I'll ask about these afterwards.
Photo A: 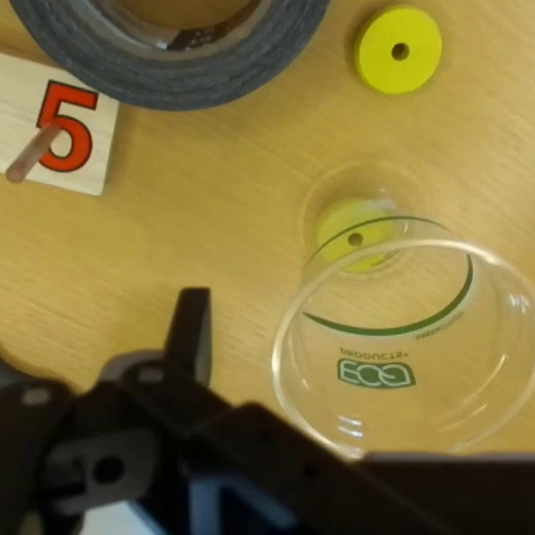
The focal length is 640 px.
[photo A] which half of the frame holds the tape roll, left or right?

left

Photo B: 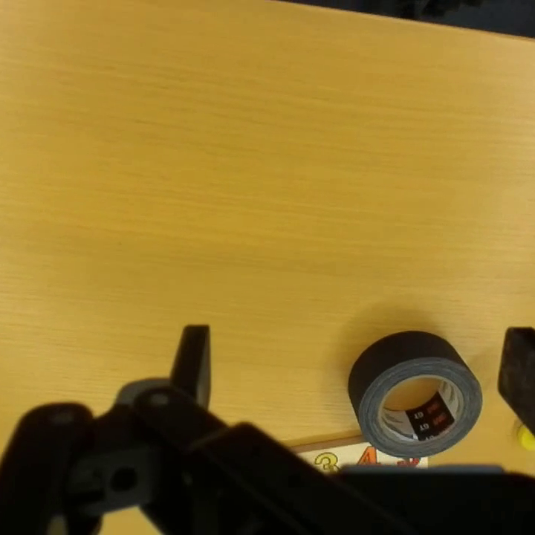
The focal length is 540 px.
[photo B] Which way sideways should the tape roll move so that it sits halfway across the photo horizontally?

left

